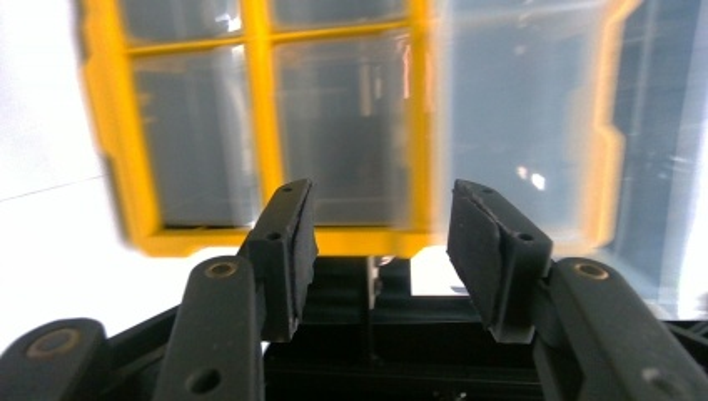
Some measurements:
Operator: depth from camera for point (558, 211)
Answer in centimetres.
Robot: Looks like 21 cm.
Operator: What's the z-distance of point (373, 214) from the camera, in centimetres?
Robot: It's about 23 cm away.
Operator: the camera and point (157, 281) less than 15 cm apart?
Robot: No
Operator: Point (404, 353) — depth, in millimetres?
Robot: It's roughly 1309 mm from the lens.
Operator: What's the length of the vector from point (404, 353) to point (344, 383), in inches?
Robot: That's roughly 9 in.
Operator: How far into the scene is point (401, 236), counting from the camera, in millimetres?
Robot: Approximately 226 mm.
